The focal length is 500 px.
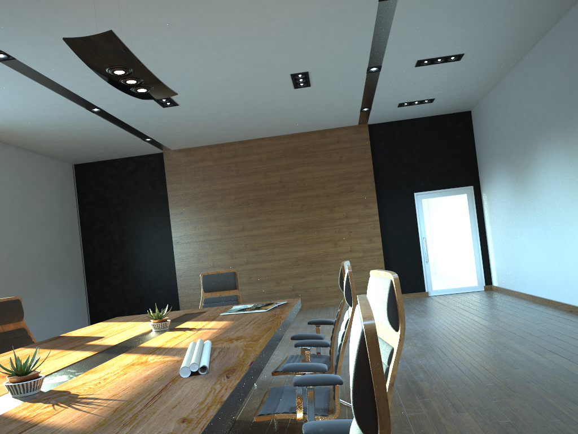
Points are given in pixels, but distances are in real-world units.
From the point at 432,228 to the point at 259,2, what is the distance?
264 inches

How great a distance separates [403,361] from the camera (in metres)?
5.08

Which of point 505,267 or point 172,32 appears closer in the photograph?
point 172,32

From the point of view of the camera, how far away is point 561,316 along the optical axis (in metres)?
6.51

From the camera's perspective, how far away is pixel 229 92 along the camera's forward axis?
24.7 ft

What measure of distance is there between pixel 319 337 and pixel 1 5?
13.4 feet

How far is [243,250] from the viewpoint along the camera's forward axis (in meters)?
10.6

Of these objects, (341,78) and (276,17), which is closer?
(276,17)

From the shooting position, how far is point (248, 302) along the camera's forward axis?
10626 millimetres

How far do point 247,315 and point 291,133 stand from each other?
291 inches

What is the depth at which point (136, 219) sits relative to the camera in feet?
36.1

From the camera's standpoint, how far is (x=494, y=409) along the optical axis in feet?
11.3

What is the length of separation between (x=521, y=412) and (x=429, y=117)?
8.11 metres

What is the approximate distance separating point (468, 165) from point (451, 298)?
2801 millimetres

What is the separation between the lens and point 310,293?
10.5 metres

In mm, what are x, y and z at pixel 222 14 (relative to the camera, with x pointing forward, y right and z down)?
(5107, -683, -2297)

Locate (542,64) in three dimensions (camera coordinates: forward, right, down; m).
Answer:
(6.83, 3.46, -2.39)

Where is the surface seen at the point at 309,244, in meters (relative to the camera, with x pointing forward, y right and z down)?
(10.51, 0.42, 0.09)

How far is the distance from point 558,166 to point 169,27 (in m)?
5.23

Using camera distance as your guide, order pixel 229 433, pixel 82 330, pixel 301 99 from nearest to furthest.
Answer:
pixel 229 433 < pixel 82 330 < pixel 301 99

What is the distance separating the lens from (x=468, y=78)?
814cm

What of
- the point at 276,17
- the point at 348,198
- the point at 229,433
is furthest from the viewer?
the point at 348,198
